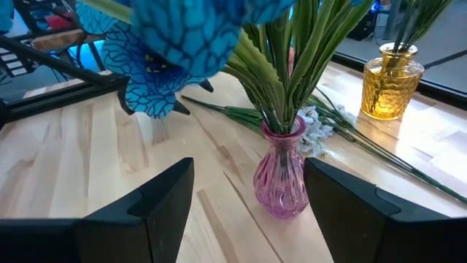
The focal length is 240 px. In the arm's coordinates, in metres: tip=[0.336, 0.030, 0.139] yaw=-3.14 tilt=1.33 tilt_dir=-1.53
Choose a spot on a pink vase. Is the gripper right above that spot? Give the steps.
Pink vase: pixel (281, 175)
Going straight down, the gripper lands: below the picture
Error right in the picture ≈ 0.020 m
Error up in the picture ≈ 0.073 m
Picture right, in the arm's axes = (cos(yaw), sin(yaw)) = (cos(-3.14), sin(-3.14)) = (-1.000, -0.002)
Picture up, in the arm's axes = (-sin(yaw), cos(yaw)) = (0.002, -1.000)
Move = error right × picture right + error up × picture up = 0.020 × (-1.000, -0.002) + 0.073 × (0.002, -1.000) = (-0.020, -0.073) m
New position = tip + move = (0.336, 0.030) + (-0.020, -0.073) = (0.316, -0.043) m
Distance to move = √((-0.020)² + (-0.073)²) = 0.076 m
Lined up (within 0.02 m)? 0.076 ≥ 0.02, so no
